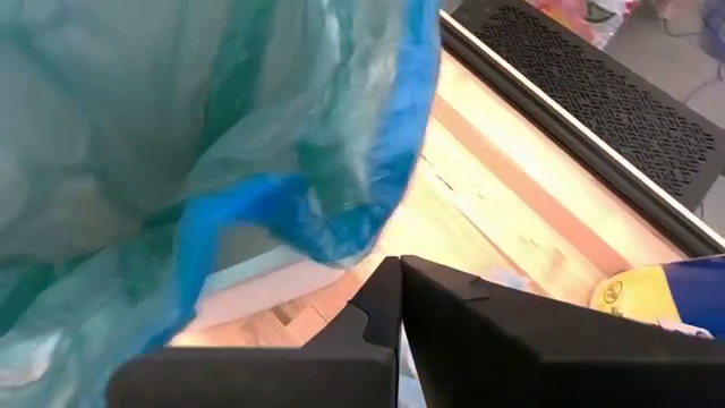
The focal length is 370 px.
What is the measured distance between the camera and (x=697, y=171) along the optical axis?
681 mm

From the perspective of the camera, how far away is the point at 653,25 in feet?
4.759

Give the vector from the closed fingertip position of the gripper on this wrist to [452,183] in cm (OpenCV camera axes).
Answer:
(8.9, -4.4, 30.6)

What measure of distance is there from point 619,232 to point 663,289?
125 mm

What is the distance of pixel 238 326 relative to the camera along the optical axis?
373 millimetres

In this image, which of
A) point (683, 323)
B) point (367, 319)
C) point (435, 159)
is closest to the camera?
point (367, 319)

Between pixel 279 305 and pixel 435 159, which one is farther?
pixel 435 159

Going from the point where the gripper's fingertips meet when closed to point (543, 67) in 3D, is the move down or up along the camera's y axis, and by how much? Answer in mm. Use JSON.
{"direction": "up", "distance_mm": 301}

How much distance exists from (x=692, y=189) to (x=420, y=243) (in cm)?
61.3

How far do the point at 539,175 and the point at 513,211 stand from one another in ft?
0.183

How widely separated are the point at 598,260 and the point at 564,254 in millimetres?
37

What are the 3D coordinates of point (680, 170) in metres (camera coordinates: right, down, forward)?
(0.592, -0.066, 0.681)

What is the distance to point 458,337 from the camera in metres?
0.064

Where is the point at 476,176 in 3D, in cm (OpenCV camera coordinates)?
(12.7, -3.4, 41.8)

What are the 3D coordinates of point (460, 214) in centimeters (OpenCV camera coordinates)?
(10.6, 1.0, 40.5)

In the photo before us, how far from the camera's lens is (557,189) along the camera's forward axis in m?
0.414

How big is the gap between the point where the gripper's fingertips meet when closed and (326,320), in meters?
0.287

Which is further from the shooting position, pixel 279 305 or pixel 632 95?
pixel 632 95

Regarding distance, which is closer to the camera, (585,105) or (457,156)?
(457,156)

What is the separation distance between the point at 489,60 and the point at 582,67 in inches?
16.85

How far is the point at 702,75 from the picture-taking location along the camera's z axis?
139.1 cm

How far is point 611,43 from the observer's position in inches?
56.54

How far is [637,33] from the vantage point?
1441 millimetres

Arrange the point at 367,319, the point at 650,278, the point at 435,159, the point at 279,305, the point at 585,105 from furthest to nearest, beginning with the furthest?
the point at 585,105 → the point at 435,159 → the point at 279,305 → the point at 650,278 → the point at 367,319

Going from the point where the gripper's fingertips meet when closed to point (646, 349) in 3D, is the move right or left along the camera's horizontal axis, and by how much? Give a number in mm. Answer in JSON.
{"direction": "right", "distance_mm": 18}

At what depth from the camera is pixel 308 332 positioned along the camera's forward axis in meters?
0.371

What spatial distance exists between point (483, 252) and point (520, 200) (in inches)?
2.98
